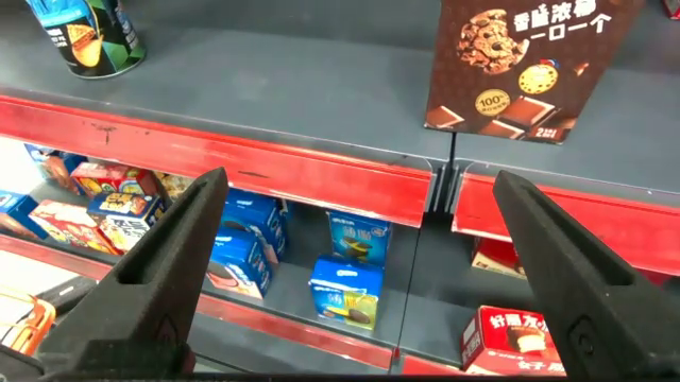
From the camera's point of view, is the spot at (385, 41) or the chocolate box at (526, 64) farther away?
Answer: The spot at (385, 41)
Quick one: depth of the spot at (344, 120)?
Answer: 258mm
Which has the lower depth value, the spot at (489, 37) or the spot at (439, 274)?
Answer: The spot at (489, 37)
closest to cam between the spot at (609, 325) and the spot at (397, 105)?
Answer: The spot at (609, 325)
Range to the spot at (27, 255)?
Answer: 694mm
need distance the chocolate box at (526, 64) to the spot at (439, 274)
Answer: 471mm
